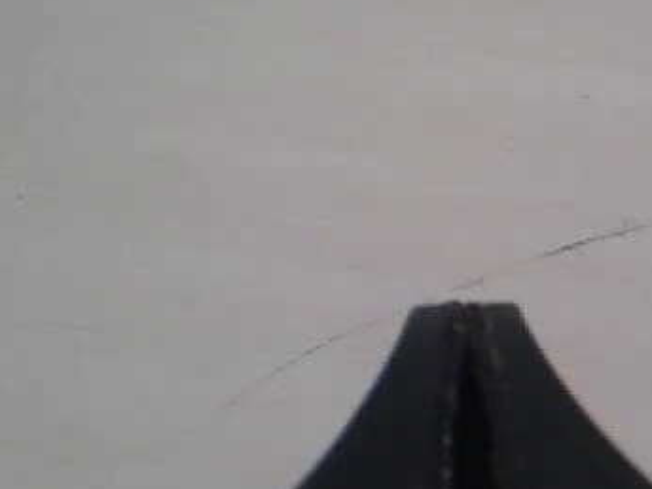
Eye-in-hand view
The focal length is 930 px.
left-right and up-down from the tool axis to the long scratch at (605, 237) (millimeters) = right 63 / down 107
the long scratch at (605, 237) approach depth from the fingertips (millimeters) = 244
